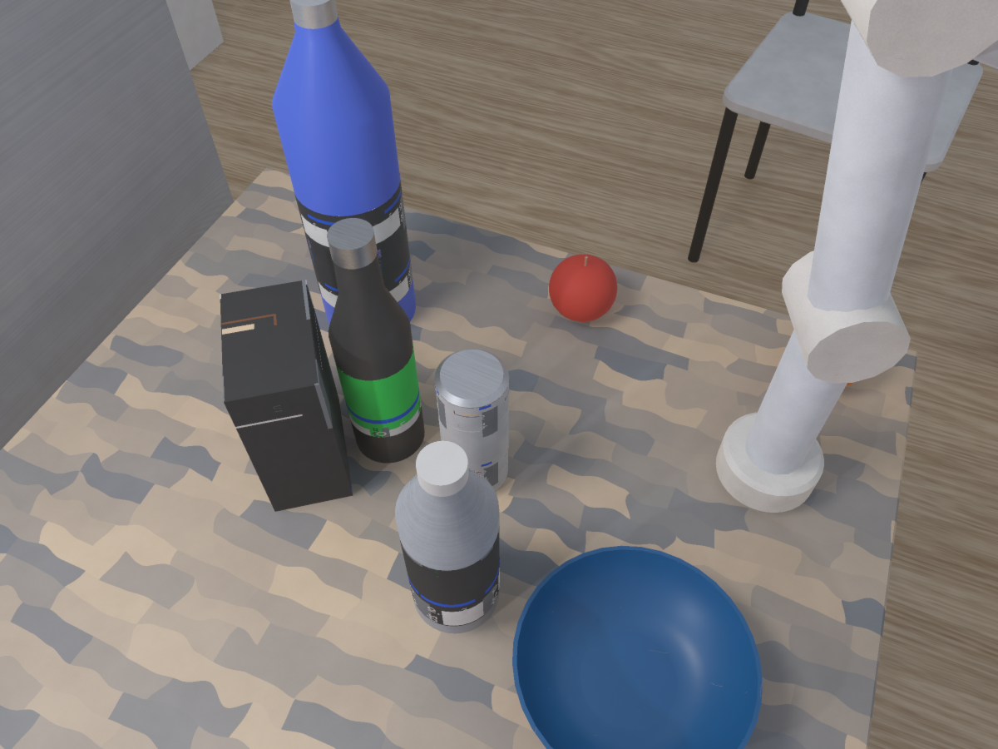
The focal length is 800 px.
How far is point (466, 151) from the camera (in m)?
2.262
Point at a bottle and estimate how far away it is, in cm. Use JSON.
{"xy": [341, 148], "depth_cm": 58.7}
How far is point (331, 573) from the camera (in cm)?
61.6
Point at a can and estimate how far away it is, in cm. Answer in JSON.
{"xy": [476, 409], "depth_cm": 55.4}
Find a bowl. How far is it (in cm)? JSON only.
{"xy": [635, 656], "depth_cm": 57.2}
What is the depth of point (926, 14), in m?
0.322
